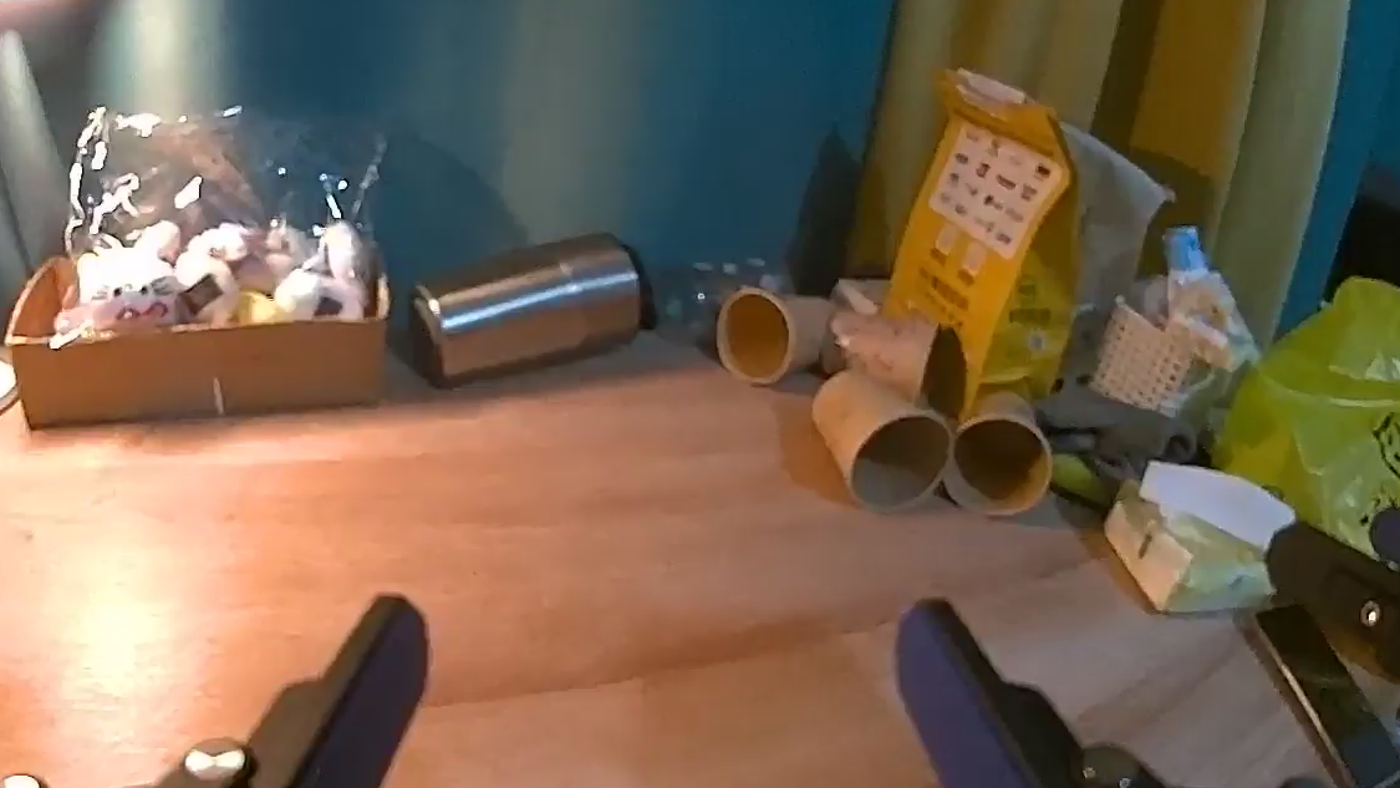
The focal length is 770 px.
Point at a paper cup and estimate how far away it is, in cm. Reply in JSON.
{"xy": [891, 450], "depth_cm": 49.2}
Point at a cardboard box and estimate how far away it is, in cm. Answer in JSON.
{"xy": [193, 371], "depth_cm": 40.1}
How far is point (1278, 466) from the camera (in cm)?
39.7
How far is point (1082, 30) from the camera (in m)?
0.580
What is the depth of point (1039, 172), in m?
0.487
